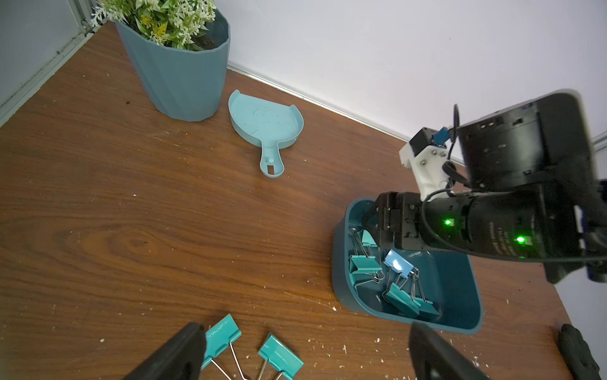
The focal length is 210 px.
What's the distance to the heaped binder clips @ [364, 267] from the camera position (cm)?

About 34 cm from the camera.

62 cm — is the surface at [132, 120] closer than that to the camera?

yes

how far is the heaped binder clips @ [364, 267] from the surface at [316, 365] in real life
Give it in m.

Approximately 0.14 m.

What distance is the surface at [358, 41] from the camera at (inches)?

It's about 17 in away.

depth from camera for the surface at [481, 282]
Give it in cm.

46 cm.

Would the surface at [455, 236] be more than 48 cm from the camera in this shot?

no

